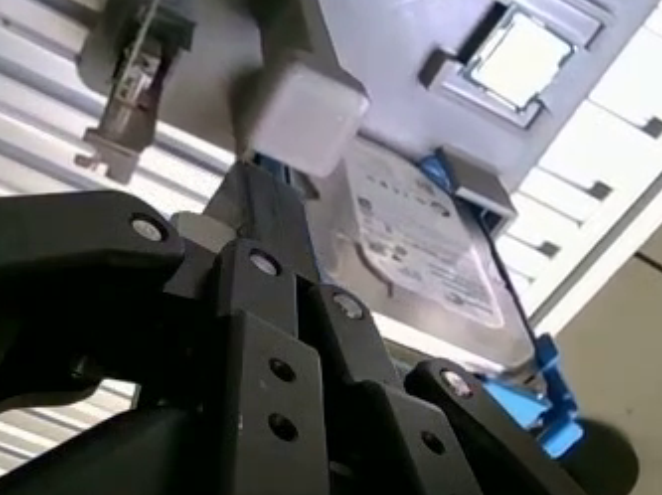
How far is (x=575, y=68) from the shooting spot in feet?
1.211

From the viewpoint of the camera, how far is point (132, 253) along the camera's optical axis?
10.0cm

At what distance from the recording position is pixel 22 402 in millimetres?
99

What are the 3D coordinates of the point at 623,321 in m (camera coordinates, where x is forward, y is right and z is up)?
(1.551, 0.539, -0.137)

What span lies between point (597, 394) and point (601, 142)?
135.2 cm

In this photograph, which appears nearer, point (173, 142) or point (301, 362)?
point (301, 362)

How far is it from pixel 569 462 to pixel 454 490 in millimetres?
1782

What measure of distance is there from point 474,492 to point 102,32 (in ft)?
0.987

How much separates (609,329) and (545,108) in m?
1.276

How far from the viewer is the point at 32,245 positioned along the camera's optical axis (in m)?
0.089

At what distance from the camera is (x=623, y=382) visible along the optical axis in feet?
5.383

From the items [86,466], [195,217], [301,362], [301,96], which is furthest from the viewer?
[301,96]

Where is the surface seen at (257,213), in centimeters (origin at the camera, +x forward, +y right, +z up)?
(14.1, -1.3, 0.6)

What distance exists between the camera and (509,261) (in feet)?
1.432

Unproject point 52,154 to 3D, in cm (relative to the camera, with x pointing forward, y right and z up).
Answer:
(37.0, -13.6, 4.6)

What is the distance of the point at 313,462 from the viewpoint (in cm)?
8.0

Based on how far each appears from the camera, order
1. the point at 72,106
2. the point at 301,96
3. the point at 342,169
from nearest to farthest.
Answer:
the point at 301,96, the point at 342,169, the point at 72,106

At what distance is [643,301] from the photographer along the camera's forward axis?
1529 millimetres

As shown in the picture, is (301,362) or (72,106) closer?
(301,362)

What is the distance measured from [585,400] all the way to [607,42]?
4.607ft

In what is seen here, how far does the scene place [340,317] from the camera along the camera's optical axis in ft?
0.392

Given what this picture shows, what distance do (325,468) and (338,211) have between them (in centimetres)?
22.1

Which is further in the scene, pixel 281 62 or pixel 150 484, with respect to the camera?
pixel 281 62
